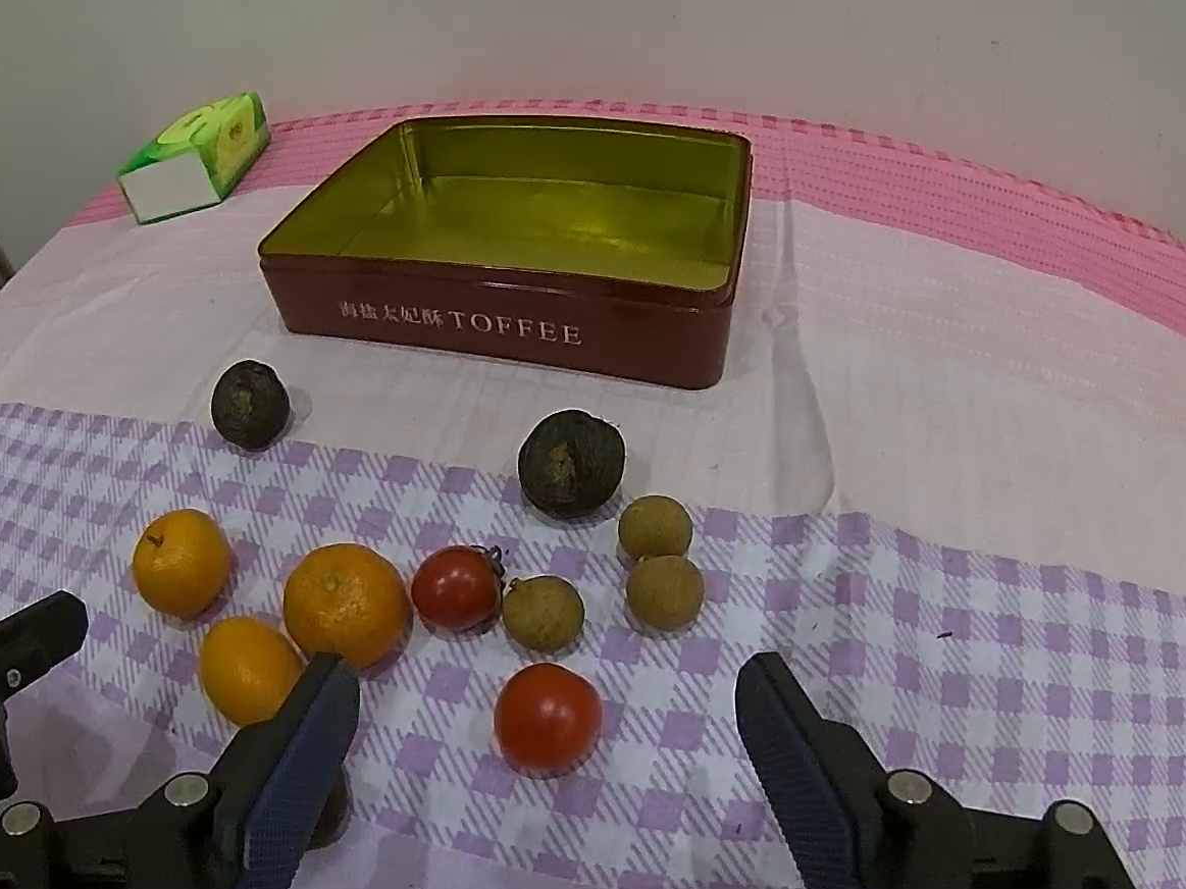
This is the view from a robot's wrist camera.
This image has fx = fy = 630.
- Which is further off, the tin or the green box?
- the green box
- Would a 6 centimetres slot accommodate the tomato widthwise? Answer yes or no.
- yes
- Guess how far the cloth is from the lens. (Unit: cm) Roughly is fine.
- about 24 centimetres
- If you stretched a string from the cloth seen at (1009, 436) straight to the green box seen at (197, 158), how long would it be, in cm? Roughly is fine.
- about 59 centimetres
